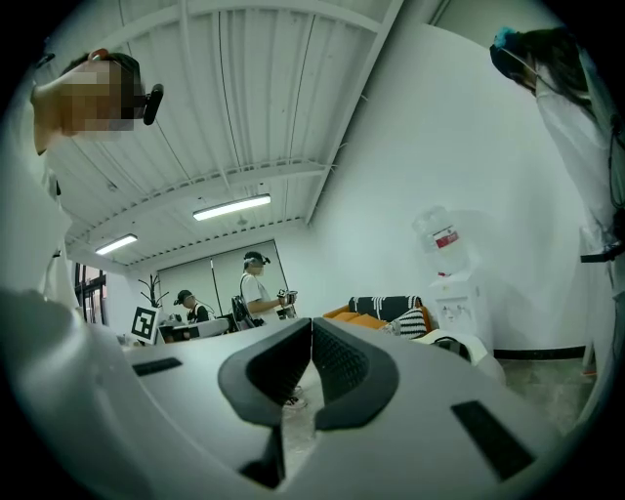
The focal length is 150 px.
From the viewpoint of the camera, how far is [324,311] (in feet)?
10.73

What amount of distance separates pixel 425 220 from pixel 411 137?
774 mm

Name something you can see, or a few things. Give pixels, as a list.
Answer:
- backpack (453, 345)

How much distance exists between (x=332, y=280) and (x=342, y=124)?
3.12 meters

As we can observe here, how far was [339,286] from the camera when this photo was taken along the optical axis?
3246 millimetres

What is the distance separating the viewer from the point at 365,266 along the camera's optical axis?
2.13 m

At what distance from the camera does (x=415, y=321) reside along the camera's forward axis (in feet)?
3.61

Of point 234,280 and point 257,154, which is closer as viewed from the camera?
point 257,154

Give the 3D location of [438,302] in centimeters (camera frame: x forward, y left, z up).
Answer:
(79.5, -88.1, -40.6)

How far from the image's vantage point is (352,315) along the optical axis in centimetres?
208.2

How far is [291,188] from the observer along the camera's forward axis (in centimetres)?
273.9

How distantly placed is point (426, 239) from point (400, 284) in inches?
34.17

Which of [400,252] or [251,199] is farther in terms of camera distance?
[251,199]

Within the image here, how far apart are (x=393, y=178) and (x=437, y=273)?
99.9 cm

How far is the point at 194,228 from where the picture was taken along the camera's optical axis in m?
2.66

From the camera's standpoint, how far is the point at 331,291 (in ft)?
11.27

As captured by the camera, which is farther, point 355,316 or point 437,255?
point 355,316

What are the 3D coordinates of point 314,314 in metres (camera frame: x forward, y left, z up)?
(3.244, -0.048, -1.667)
